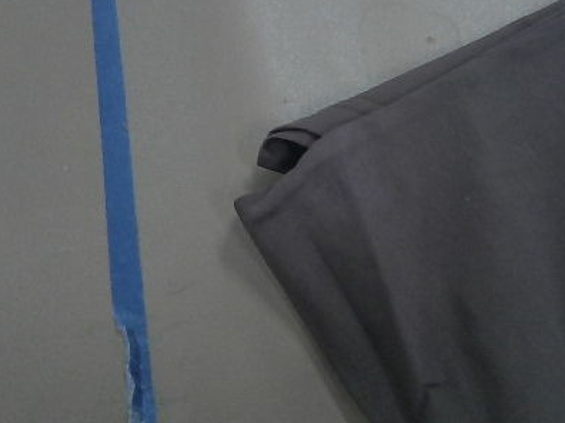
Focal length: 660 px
Where along the depth axis is the point at column 365, row 235, counting from the camera? Give it in centimeters. -> About 22.1 cm from the camera.
Depth to the point at column 323, row 46, please. Give it in centimeters. -> Around 24.9 cm.
Find the distance between the point at column 373, row 201 and the camera. Give it in centimeters. -> I'd estimate 22.5 cm.
When you look at this photo, can you tell me which of the two, the point at column 353, row 366 or the point at column 20, row 137, is positioned farther away from the camera that took it? -> The point at column 20, row 137 is deeper.
